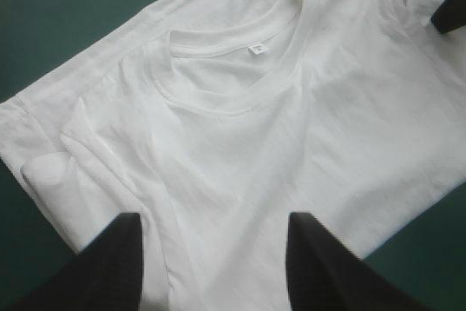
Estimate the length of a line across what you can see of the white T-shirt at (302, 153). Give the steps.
True size ≈ 24.4 cm
Edges: (230, 27), (361, 255)
Size in the image = √((361 − 230)² + (255 − 27)²) = 263 px
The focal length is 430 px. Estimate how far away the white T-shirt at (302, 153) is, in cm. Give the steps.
Distance = focal length × true size ÷ size in the image = 430 × 24.4 ÷ 263 = 39.9 cm
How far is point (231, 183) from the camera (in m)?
0.369
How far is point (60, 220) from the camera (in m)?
0.315
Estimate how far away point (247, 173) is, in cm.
37.9
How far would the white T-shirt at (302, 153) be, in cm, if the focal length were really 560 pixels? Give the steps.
Distance = focal length × true size ÷ size in the image = 560 × 24.4 ÷ 263 = 52.0 cm
